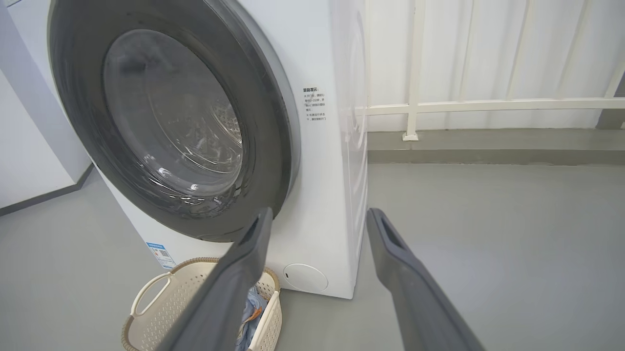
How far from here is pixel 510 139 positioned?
1014 millimetres

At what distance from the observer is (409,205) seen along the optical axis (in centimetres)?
83.6

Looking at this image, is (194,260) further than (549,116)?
No

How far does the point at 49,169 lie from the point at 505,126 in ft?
7.510

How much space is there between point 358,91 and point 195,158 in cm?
36.2

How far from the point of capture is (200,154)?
48.5 centimetres

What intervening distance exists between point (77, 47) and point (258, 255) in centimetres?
50.1

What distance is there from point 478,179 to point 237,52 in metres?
0.977

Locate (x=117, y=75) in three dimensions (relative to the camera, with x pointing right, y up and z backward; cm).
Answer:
(-34.2, 17.7, -41.3)

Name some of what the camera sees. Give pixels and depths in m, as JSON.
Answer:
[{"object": "white railing", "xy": [488, 104], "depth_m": 0.987}, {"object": "door", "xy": [78, 122], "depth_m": 0.434}]

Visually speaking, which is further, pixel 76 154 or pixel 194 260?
pixel 76 154

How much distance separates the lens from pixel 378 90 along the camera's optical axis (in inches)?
42.76

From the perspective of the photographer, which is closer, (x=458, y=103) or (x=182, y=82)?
(x=182, y=82)

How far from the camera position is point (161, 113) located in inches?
18.22

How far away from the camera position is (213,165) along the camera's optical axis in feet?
1.596

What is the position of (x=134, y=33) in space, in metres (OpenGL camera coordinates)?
(-0.270, 0.217, -0.354)

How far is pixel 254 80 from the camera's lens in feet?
0.950

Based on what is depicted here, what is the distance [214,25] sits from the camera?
10.69 inches
